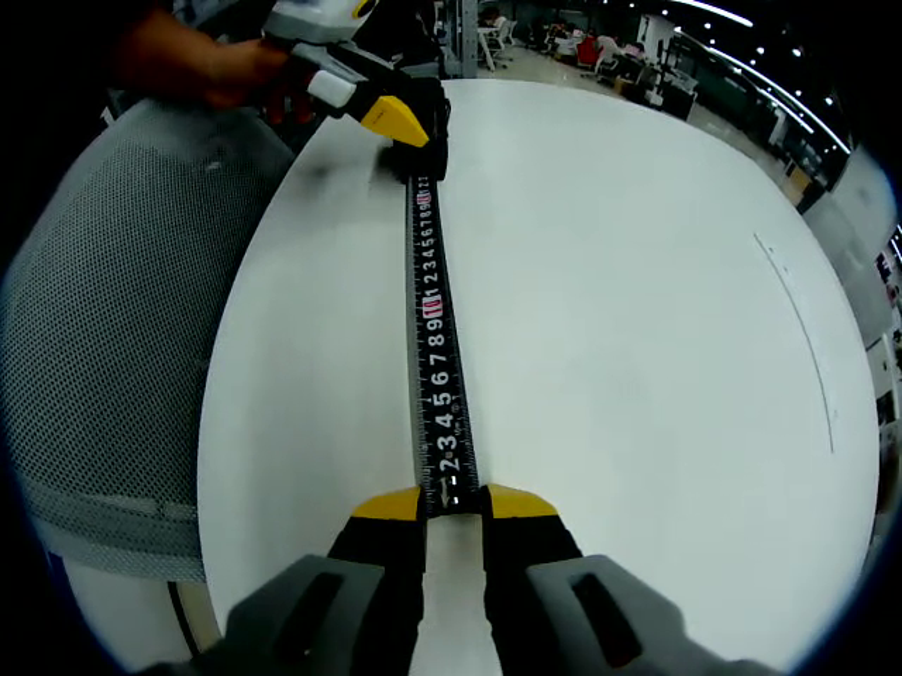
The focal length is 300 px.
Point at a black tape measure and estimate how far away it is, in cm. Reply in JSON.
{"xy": [443, 437], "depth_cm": 12.5}
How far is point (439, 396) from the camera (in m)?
0.134
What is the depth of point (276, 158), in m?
0.256
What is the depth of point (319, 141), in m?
0.287
